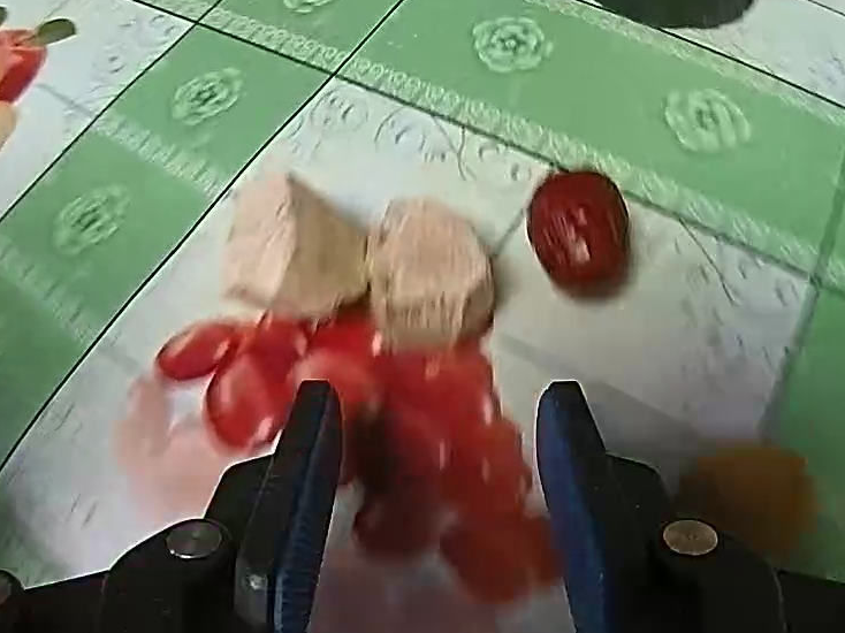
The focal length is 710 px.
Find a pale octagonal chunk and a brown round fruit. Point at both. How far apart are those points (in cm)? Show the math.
Pale octagonal chunk: pixel (296, 251), depth ≈ 13.2 cm
Brown round fruit: pixel (578, 230), depth ≈ 14.0 cm
Gap across the image ≈ 5.5 cm
Depth gap = 14.0 - 13.2 = 0.8 cm
Straight-line distance = √(gap across the image² + depth gap²) = √(5.5² + 0.8²) = 5.6 cm
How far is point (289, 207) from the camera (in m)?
0.137
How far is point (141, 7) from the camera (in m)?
0.228
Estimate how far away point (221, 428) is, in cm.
14.0
